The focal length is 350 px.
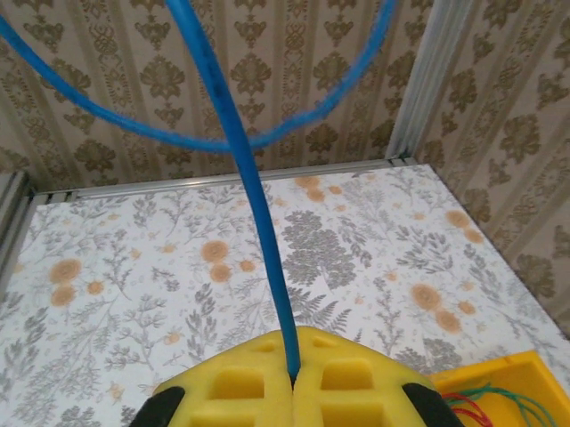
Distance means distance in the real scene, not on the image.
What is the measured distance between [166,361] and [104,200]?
1.004 feet

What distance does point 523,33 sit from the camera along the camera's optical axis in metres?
0.459

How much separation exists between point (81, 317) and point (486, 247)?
590mm

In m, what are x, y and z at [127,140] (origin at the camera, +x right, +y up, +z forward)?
(-0.283, 0.130, 0.613)

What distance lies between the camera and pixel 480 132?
1.814 ft

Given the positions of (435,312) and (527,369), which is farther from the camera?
(435,312)

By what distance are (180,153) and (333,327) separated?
1.397ft

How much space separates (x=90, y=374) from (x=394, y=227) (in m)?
0.462

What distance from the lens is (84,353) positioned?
1.309 ft

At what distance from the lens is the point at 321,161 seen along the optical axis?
74.8cm

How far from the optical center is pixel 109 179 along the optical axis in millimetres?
661

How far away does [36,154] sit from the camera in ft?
1.943

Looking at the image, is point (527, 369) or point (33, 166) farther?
point (33, 166)

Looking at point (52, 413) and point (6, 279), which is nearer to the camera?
point (52, 413)

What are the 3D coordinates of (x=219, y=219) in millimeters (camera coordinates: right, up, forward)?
(-109, -10, 557)

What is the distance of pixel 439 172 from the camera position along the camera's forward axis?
667mm

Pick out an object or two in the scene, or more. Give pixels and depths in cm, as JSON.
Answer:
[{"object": "orange bin", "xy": [512, 374], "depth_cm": 35.2}]

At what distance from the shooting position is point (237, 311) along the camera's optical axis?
44.7 cm
